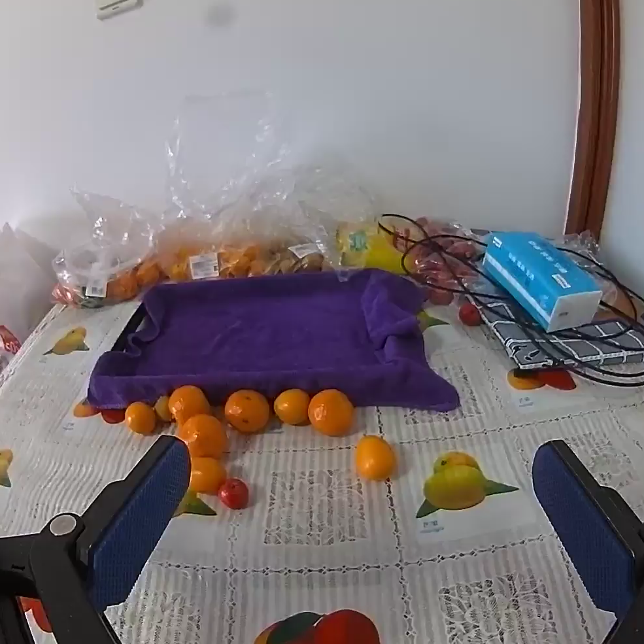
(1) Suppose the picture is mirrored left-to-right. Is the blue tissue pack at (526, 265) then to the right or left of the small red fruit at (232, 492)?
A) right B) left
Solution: B
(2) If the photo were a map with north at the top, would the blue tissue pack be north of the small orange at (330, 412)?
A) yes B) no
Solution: A
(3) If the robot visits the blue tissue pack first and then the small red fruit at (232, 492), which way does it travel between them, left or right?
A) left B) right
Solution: A
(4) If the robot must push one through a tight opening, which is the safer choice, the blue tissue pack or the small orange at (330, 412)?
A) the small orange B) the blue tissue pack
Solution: A
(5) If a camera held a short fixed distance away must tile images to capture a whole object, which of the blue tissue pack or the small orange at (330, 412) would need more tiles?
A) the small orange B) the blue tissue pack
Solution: B
